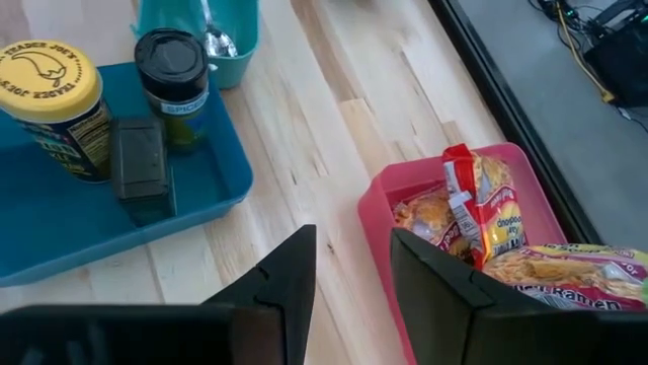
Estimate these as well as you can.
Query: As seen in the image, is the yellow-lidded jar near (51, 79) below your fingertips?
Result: no
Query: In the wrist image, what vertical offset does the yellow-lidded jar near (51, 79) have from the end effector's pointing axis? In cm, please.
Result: 4.6 up
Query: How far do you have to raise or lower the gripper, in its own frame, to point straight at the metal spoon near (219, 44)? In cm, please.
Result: 7.1 up
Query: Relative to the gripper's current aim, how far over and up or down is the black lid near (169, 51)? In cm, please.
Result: 11.1 to the left / 6.1 up
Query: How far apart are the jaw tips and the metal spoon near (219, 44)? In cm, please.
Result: 28.9
